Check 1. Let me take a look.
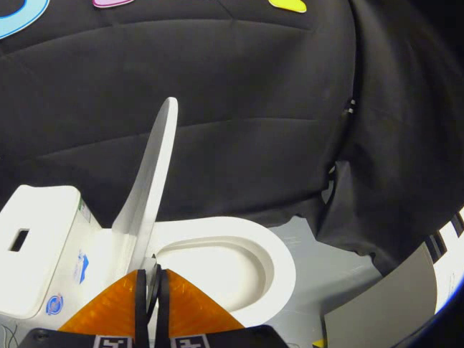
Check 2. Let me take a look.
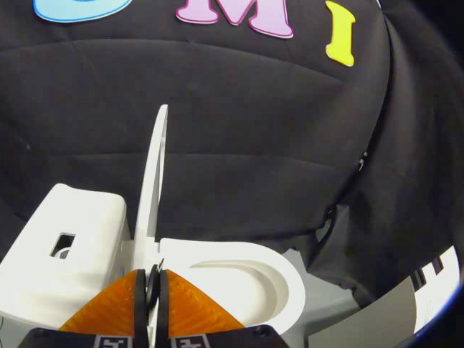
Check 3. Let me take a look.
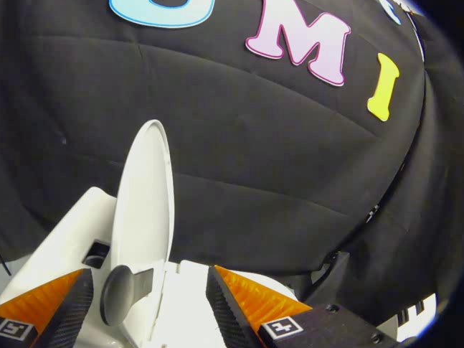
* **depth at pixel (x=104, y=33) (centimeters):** 46.1
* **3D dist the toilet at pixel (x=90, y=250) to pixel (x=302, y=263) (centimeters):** 111.8
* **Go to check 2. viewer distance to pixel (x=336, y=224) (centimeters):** 124.0
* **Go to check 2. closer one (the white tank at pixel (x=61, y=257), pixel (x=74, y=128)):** white tank at pixel (x=61, y=257)
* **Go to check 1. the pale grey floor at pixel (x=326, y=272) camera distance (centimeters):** 108.4
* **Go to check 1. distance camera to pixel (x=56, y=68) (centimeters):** 43.8
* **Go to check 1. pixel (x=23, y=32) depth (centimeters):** 31.3
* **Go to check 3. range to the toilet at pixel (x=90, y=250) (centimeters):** 32.5
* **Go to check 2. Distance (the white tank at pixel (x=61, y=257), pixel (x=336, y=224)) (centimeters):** 133.7
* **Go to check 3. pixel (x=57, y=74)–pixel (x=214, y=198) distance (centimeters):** 70.4
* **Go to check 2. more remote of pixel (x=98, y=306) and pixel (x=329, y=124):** pixel (x=329, y=124)
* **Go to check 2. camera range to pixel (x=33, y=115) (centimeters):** 48.6
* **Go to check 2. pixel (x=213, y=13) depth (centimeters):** 51.7
